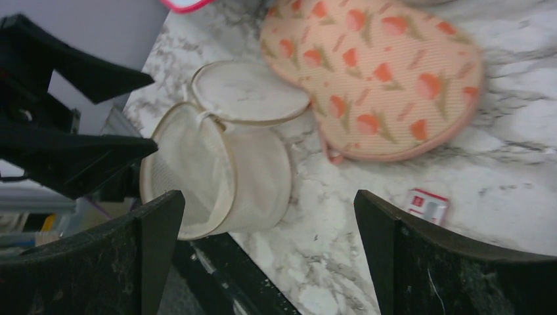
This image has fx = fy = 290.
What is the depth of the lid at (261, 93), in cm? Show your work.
Actual size ≈ 14.9 cm
Endpoints: (191, 89), (308, 96)
Apparent size = sqrt((308 - 191)^2 + (96 - 89)^2) = 117 px
Depth = focal length * actual size / apparent size = 290 * 14.9 / 117 = 36.9 cm
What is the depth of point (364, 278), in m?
0.334
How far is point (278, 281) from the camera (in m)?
0.395
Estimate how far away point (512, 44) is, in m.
0.289
